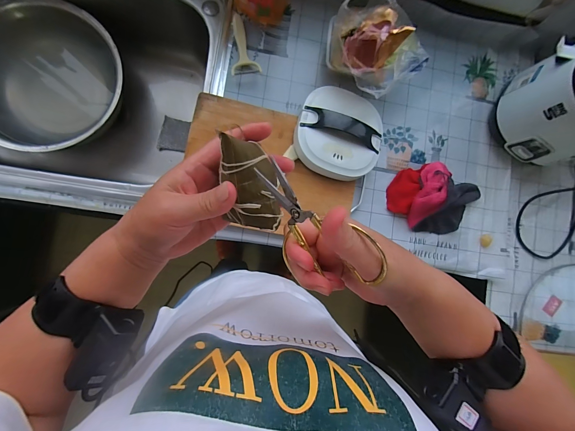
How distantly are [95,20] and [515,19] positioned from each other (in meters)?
0.907

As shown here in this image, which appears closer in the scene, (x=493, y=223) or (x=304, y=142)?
(x=304, y=142)

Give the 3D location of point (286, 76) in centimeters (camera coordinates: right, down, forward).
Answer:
(-0.3, -29.0, 56.4)

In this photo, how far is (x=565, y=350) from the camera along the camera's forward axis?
0.591 meters

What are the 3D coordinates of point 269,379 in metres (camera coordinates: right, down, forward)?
(-0.013, 0.116, 0.191)

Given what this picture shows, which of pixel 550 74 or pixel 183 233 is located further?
pixel 550 74

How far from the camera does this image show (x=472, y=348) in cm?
21.8

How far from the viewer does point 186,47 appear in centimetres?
67.9

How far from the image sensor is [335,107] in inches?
21.01

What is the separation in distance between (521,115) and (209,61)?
621 mm

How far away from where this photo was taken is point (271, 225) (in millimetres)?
229

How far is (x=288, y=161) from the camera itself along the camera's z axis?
0.249m

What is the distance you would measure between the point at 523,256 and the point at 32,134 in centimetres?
114.6

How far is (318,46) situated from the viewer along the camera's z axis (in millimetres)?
577

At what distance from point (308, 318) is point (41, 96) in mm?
839

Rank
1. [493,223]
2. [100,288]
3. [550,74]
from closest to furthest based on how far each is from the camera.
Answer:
[100,288]
[550,74]
[493,223]

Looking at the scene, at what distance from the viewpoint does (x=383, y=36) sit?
1.478ft

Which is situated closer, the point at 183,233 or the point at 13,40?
the point at 183,233

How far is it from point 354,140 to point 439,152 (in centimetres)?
21.8

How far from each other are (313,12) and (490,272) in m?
0.673

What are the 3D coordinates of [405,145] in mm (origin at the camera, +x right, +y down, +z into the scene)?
(256, -153, 588)

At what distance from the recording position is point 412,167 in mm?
581

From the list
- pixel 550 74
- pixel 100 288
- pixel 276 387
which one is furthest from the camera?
pixel 550 74
